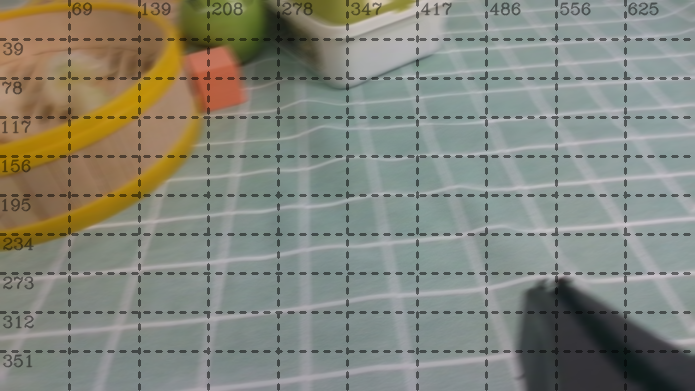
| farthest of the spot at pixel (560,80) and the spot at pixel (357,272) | spot at pixel (560,80) |
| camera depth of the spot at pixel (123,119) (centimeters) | 29.8 |
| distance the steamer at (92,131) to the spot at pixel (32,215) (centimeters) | 6.4 |
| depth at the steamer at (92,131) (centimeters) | 28.5 |
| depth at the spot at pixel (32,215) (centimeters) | 29.4 |
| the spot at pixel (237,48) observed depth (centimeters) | 42.5 |
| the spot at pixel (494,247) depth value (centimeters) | 28.4 |
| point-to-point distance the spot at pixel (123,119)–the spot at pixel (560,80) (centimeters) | 33.3 |
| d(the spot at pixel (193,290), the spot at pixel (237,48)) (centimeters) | 23.7 |
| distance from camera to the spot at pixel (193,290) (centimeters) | 27.3 |
